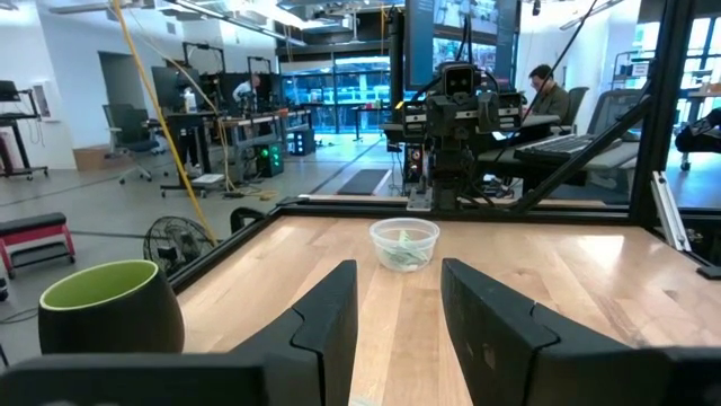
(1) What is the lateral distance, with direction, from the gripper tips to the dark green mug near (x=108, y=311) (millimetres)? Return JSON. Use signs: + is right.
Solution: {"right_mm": -209}
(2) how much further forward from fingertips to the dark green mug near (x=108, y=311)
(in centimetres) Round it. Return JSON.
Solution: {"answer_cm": 14}
